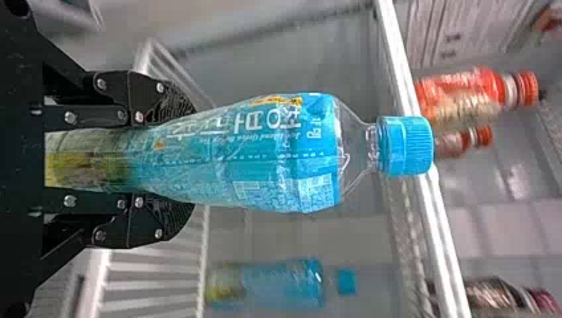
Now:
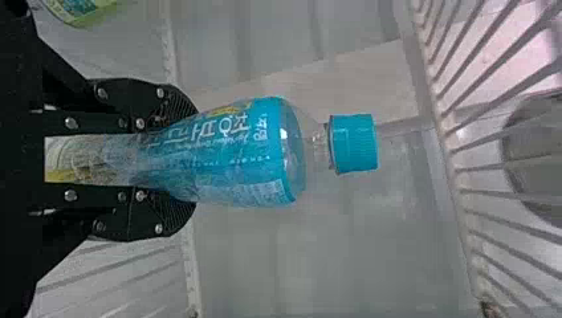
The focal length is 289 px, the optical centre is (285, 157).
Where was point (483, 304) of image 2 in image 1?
out of view
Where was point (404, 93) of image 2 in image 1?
[385, 247]
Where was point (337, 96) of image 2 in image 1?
[346, 241]
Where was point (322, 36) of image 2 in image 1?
[340, 202]
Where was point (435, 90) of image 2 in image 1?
[400, 251]
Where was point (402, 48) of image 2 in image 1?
[384, 220]
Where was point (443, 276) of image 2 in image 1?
out of view
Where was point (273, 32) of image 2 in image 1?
hidden
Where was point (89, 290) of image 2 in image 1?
out of view
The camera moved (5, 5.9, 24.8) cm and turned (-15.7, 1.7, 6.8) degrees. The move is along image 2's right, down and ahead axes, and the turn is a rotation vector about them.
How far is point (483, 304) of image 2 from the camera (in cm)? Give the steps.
Match in image 1: out of view, so can't triangulate
Depth by eye ~ 23.9 cm
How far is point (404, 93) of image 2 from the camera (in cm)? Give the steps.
Match in image 1: (385, 247)
Lens distortion: small
Without the rotation = (385, 247) rotated by (15.7, -1.7, -6.8) degrees = (377, 154)
Disparity in y = 154 - 93 = 61 px
Pixels from centre = 154 - 157 = -3 px
Depth = (focal length * move down - pixels from centre * move ahead) / disparity = (289 * 5.9 - (-3) * 24.8) / 61 = (1705.1 - (-74.4)) / 61 = 1779.5 / 61 = 29.2 cm
